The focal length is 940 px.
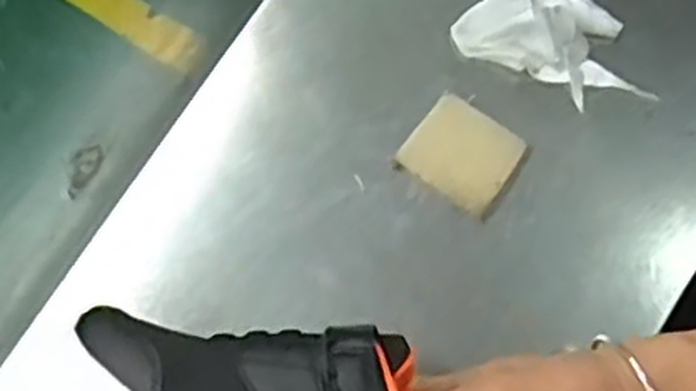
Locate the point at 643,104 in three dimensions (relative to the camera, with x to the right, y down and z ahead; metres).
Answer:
(0.158, -0.049, 0.497)

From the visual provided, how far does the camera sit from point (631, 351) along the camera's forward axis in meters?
0.41

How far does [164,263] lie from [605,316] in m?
0.23

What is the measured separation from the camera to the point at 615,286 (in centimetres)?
48.3

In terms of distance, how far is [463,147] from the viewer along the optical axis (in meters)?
0.49

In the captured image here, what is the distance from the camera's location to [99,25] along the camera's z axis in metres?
0.55

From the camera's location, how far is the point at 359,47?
1.655 feet

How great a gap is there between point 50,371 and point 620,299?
282 millimetres

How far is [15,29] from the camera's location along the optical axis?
0.55 m

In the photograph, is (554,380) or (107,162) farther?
(107,162)

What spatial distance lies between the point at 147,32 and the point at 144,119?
5.1cm

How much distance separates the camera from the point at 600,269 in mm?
484

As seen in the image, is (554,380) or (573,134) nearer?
(554,380)

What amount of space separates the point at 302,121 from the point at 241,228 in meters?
0.07

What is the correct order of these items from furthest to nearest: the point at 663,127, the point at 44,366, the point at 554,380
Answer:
the point at 663,127 > the point at 44,366 > the point at 554,380

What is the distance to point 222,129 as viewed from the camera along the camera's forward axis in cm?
50.5

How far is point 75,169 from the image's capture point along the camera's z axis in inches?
20.68

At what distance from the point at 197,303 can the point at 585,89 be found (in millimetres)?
231

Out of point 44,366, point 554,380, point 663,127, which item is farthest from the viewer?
point 663,127

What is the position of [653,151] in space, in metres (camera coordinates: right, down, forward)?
(0.163, -0.024, 0.496)

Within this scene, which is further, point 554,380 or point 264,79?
point 264,79

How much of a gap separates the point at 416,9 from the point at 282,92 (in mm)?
84

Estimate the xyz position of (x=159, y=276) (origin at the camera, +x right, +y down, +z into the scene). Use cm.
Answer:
(-9.5, 4.1, 48.5)
